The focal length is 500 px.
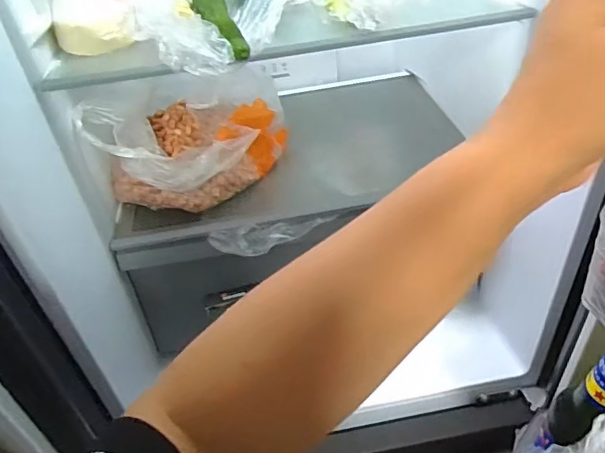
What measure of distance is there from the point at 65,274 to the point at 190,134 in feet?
1.019

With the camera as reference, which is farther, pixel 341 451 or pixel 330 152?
pixel 330 152

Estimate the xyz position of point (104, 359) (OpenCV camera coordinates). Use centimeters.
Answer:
(-22.6, 15.2, 57.4)

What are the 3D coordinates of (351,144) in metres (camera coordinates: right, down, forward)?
(0.082, -0.138, 0.843)

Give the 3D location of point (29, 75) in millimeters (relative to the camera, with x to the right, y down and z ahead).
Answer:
(-262, -145, 482)

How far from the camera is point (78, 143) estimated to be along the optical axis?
0.575 metres

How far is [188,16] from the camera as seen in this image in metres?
0.478

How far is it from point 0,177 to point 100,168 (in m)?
0.239

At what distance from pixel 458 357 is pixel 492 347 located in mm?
50

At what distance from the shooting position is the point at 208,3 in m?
0.531

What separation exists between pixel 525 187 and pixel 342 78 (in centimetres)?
75.3

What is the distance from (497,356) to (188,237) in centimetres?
46.8

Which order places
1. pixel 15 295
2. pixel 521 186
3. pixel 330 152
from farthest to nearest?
1. pixel 330 152
2. pixel 15 295
3. pixel 521 186

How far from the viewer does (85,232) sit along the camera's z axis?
555mm

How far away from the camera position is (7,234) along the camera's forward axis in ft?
1.390

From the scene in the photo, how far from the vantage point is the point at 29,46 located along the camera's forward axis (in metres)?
0.502

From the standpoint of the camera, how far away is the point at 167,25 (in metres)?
0.461

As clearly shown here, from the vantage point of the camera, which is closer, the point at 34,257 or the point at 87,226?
the point at 34,257

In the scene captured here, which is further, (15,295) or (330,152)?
(330,152)

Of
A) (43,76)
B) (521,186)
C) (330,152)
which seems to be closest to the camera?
(521,186)

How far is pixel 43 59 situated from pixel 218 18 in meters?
0.192

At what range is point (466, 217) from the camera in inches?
8.45

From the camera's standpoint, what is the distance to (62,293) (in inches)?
19.67
